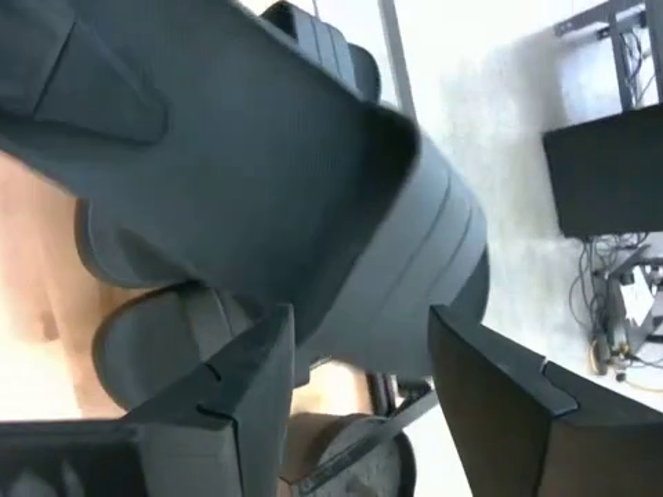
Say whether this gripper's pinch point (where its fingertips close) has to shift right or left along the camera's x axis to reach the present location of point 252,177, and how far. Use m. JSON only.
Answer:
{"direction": "left", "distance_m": 0.038}

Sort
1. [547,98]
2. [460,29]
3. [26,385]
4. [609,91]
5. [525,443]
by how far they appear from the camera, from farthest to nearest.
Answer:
[609,91], [547,98], [460,29], [26,385], [525,443]

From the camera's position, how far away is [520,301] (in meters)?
2.270

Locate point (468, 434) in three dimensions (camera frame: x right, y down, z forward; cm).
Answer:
(2.6, 3.5, 8.4)

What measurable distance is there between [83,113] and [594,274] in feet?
10.041

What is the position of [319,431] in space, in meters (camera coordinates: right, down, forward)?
(-0.010, 0.149, 0.367)

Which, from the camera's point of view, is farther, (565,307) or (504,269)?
(565,307)

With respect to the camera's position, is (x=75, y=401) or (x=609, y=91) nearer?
(x=75, y=401)

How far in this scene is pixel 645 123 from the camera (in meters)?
2.048

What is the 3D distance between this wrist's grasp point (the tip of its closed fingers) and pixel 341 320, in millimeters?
46

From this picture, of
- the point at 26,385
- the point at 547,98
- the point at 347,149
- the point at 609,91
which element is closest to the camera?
the point at 347,149

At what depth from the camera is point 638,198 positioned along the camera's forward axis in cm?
213.3

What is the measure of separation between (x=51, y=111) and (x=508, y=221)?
2328 millimetres

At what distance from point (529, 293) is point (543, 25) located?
5.028 feet

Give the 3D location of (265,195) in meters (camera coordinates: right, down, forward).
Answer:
(-0.024, -0.019, 0.161)

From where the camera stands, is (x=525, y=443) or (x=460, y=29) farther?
(x=460, y=29)

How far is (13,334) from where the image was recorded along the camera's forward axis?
1.043 ft

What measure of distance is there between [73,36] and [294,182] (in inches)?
3.11

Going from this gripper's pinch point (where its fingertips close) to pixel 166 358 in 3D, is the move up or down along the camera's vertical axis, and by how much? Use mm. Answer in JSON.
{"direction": "down", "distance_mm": 63}

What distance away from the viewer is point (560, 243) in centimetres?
253.1

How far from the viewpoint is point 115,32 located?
13.0cm

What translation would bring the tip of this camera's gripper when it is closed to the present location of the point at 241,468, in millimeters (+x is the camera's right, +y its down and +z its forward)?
(-23, 13, -46)

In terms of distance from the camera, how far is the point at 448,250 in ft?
0.552

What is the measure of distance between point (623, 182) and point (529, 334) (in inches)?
34.38

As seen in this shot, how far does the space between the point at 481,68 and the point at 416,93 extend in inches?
20.29

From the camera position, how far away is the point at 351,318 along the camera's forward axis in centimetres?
15.6

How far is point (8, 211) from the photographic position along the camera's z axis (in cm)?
31.3
